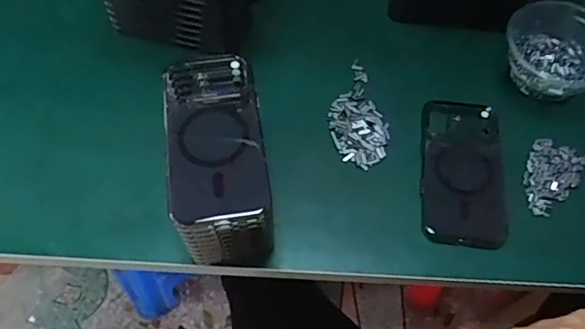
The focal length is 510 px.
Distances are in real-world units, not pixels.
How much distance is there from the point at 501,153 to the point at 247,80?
0.266 m

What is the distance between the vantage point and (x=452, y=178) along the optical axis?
48.7 centimetres

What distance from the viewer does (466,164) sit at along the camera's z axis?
0.495 meters

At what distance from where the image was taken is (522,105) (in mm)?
542

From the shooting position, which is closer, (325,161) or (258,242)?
(258,242)

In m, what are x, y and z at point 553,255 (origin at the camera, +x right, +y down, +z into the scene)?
(0.242, 0.085, 0.471)

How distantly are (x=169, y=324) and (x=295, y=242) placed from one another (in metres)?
0.814

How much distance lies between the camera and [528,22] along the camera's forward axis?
550 mm

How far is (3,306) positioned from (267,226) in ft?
3.348

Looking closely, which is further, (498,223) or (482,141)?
(482,141)

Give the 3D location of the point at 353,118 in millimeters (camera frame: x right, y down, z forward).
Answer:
(63, -48, 523)

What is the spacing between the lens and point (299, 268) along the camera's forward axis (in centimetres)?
43.7

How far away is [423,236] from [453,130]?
0.119 meters

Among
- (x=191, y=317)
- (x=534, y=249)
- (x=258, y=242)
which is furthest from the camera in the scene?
(x=191, y=317)

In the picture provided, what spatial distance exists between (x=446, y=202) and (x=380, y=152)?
0.257 feet

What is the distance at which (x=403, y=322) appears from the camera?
114.4 cm

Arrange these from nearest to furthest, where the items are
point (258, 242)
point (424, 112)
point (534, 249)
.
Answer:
point (258, 242), point (534, 249), point (424, 112)

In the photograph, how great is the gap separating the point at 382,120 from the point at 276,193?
137 mm

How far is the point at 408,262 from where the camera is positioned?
0.446 metres

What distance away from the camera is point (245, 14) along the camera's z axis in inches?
21.44

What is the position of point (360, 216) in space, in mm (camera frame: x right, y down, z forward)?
(63, 48, 474)

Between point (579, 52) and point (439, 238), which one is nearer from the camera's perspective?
point (439, 238)

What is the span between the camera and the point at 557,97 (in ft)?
1.751
